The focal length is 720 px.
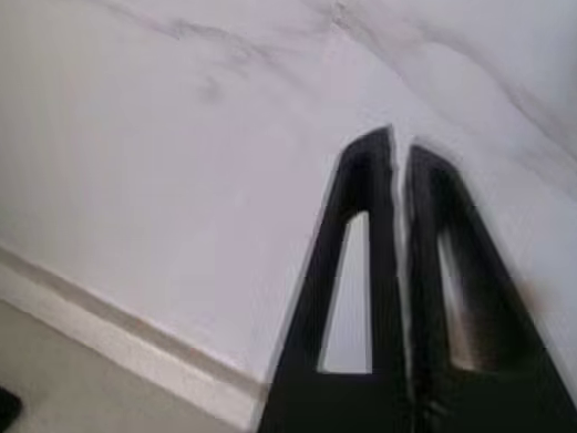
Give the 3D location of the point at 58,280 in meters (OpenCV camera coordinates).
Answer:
(-0.142, 0.039, 0.455)

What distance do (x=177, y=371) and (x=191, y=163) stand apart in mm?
171

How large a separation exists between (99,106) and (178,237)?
0.080m

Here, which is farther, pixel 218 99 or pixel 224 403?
pixel 224 403

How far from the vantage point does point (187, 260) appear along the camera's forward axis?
0.387 meters

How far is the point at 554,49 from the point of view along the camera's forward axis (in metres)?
0.221

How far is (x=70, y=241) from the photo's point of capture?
426 millimetres

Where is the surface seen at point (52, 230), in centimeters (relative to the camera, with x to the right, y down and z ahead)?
(-13.7, 0.8, 42.6)

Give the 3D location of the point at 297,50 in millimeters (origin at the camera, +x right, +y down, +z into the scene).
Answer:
(4, -62, 266)

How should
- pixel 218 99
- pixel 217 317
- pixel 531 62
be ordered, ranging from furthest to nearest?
pixel 217 317
pixel 218 99
pixel 531 62

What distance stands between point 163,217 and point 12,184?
0.102 meters

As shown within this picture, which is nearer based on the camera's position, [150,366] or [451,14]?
[451,14]

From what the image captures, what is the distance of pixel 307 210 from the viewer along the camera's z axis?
12.59 inches

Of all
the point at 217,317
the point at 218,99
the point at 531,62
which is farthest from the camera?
the point at 217,317

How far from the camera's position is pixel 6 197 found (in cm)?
42.4

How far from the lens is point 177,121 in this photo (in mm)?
319

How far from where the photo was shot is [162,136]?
33.2 centimetres

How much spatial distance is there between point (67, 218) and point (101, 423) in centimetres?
12.9

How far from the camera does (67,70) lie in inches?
12.98

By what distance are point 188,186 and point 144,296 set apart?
0.108m

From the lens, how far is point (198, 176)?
338 millimetres

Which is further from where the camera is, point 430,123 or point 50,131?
point 50,131

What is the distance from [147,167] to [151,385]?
177mm
